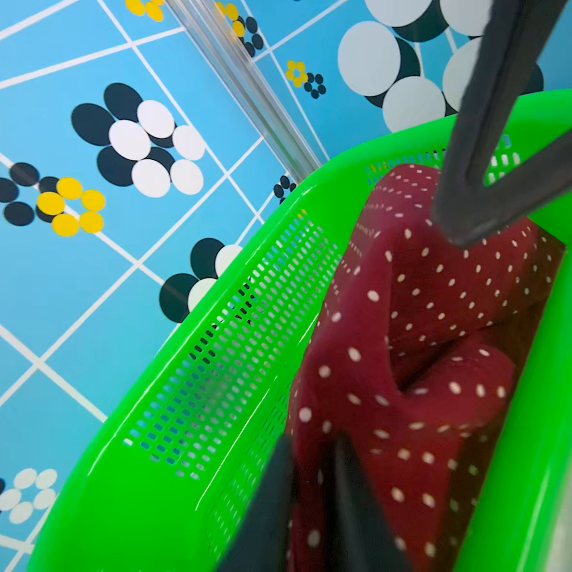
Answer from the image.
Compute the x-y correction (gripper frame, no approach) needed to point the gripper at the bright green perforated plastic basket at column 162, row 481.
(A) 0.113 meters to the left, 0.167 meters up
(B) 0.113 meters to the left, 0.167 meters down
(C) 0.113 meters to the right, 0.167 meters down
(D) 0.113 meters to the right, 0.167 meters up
B
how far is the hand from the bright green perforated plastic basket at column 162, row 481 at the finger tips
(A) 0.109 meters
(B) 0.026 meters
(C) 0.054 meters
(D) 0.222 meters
D
